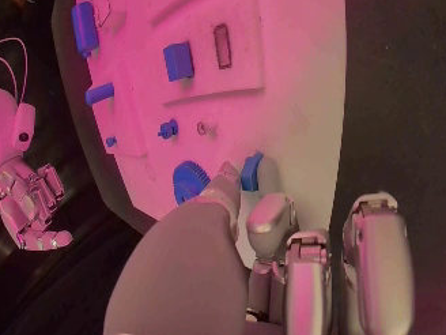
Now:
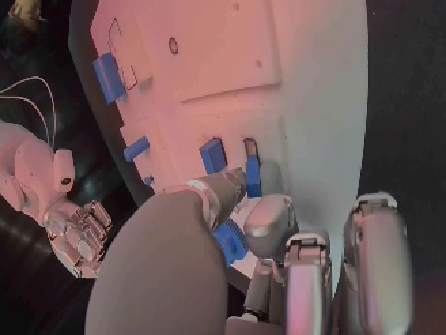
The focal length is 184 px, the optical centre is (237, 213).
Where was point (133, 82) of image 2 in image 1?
[107, 13]
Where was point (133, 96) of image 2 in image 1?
[106, 41]
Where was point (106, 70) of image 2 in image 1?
[83, 16]
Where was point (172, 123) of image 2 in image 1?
[140, 55]
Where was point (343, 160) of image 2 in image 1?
[327, 26]
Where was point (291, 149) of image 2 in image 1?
[267, 28]
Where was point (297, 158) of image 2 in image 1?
[274, 38]
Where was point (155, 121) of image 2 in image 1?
[124, 62]
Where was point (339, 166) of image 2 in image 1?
[323, 36]
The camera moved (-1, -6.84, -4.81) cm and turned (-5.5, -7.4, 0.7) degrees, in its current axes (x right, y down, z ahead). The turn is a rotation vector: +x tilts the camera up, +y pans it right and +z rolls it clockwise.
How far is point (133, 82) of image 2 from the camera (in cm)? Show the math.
Same point in image 1: (107, 13)
Lens distortion: too large to triangulate
Depth by eye ≈ 17.2 cm
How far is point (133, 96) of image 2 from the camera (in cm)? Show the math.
Same point in image 1: (106, 41)
Lens distortion: too large to triangulate
Depth by eye ≈ 23.0 cm
